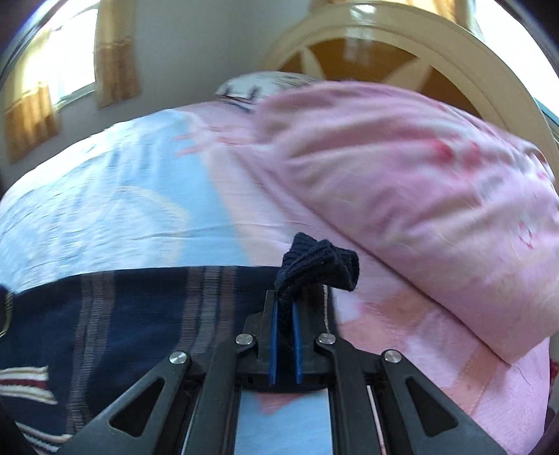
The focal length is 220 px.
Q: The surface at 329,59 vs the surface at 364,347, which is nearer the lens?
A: surface at 364,347
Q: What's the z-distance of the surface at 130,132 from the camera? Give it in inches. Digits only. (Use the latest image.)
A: 24.4
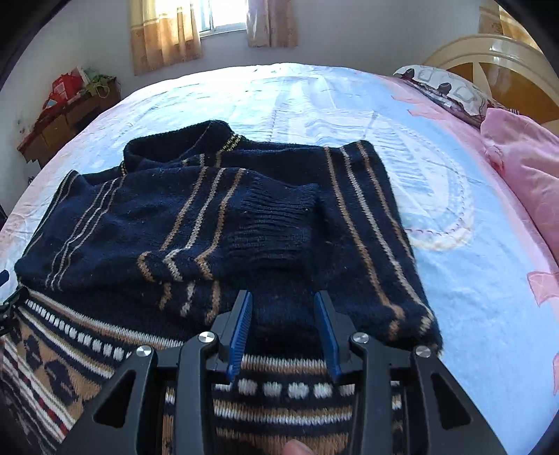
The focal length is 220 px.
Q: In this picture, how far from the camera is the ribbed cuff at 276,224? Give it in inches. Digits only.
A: 6.0
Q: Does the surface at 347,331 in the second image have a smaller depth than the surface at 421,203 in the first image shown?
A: yes
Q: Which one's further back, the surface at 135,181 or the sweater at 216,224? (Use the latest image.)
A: surface at 135,181
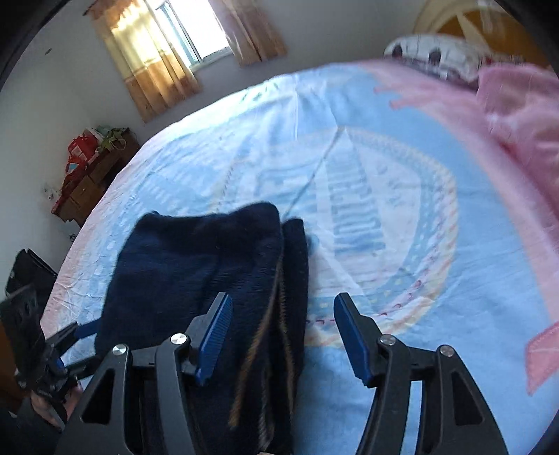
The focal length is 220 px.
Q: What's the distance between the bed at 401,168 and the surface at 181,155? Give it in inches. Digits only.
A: 21.9
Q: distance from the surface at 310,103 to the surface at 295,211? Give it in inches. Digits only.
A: 14.3
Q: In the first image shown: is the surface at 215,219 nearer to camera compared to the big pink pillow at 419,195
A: no
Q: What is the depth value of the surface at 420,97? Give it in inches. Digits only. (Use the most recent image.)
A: 12.4
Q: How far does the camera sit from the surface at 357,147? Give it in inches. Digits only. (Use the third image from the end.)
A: 9.1
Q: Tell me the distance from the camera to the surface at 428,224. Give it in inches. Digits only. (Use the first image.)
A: 6.8
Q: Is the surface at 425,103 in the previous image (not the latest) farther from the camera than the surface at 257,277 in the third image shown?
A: yes
